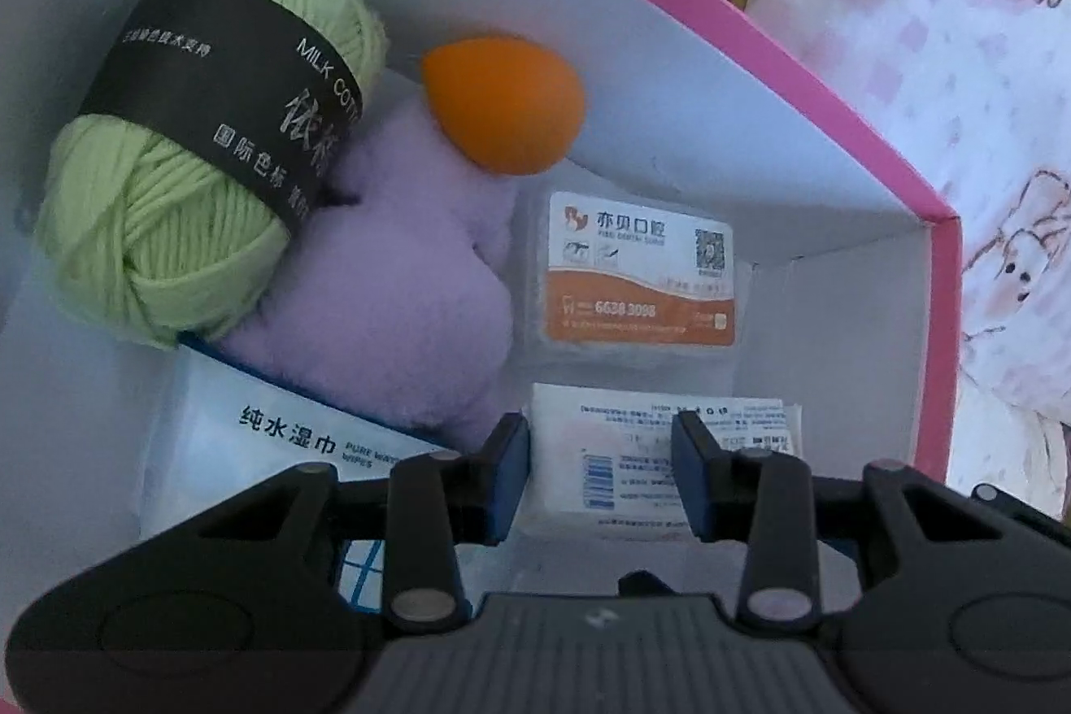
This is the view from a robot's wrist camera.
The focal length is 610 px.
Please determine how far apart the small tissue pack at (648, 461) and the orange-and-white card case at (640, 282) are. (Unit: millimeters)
The distance is about 74 mm.
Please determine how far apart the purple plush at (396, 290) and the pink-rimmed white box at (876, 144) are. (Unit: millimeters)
The distance is about 152 mm.
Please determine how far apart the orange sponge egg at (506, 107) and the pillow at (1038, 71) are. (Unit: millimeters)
The distance is about 237 mm.
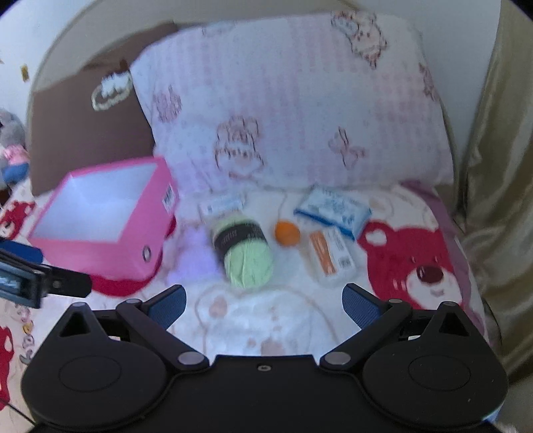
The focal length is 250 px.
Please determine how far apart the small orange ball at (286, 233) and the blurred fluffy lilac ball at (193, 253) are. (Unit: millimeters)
The distance is about 162 mm.
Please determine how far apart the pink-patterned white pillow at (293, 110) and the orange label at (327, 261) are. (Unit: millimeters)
The distance is about 285 mm.
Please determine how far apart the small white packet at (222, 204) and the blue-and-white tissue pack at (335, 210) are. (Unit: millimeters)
The distance is about 206 mm.
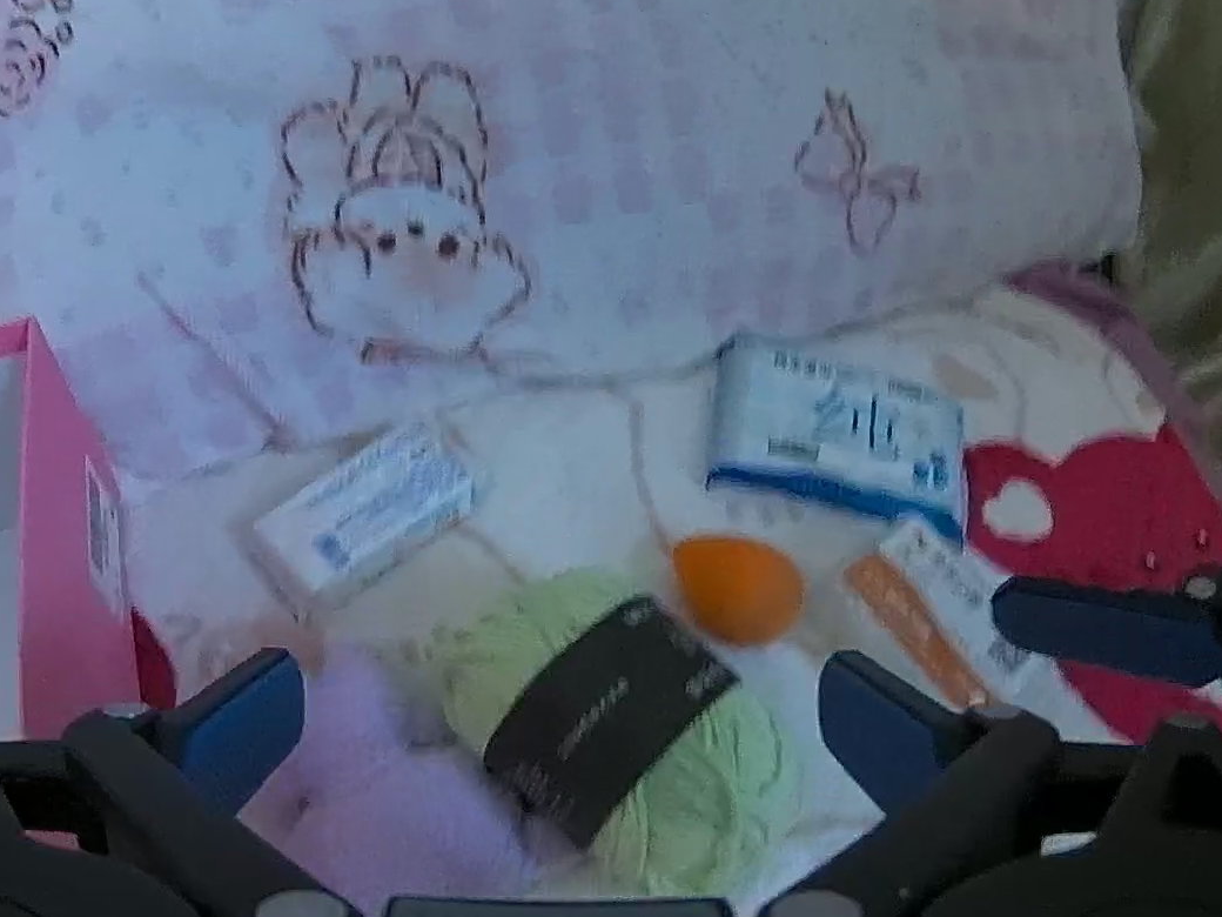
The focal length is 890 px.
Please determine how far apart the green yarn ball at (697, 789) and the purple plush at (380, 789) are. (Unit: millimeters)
The distance is about 100 mm.
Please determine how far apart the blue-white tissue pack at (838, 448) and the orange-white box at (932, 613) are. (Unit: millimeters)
The distance is about 88 mm.
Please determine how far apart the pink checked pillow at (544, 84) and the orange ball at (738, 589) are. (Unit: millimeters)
The distance is about 211 mm.
